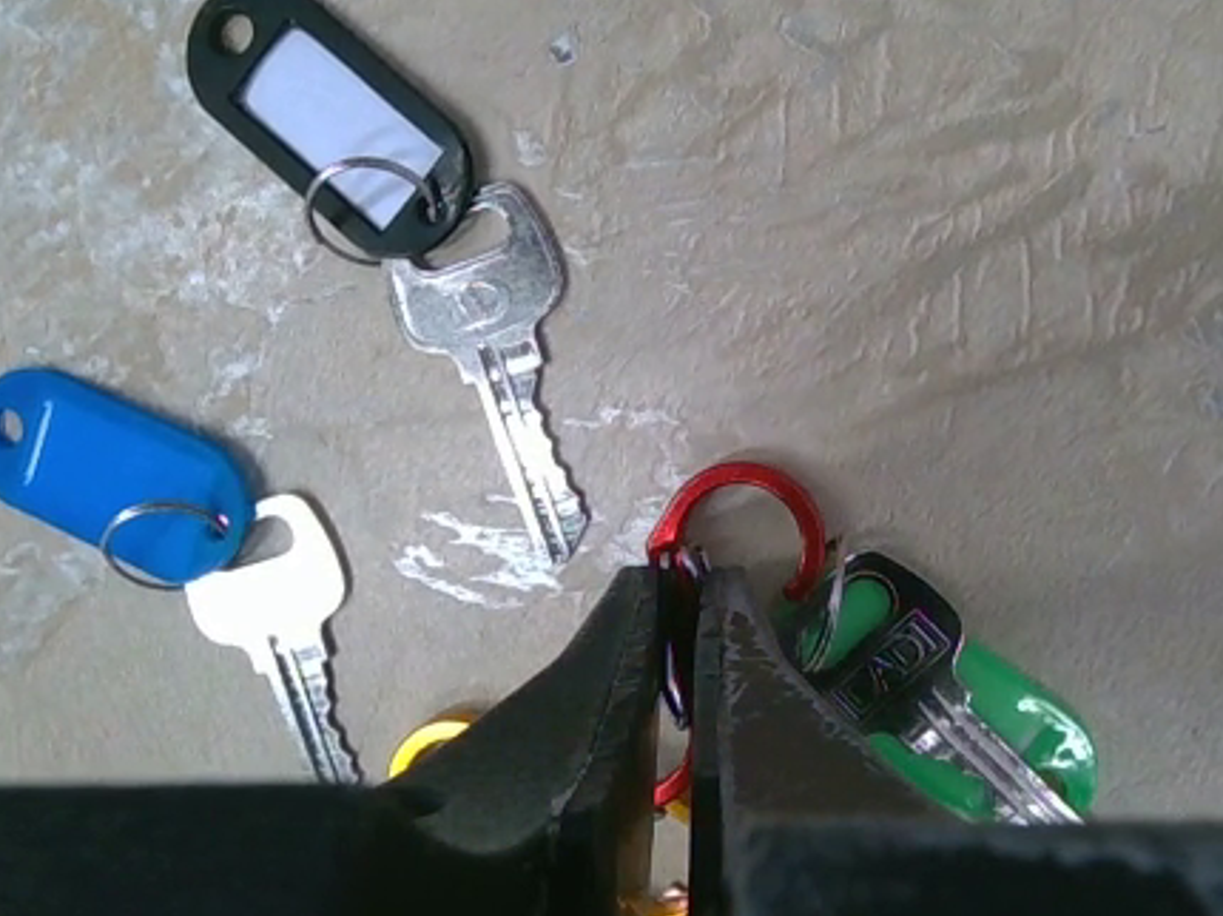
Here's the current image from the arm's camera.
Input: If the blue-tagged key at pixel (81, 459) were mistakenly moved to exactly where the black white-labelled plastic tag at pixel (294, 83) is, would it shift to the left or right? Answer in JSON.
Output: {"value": "right"}
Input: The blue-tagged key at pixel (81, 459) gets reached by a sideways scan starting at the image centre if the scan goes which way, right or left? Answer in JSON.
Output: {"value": "left"}
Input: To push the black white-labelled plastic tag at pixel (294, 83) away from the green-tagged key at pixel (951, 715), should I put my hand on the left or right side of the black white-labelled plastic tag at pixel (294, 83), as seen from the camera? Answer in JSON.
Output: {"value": "right"}
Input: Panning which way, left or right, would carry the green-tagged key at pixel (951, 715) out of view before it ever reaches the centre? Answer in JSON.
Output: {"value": "left"}
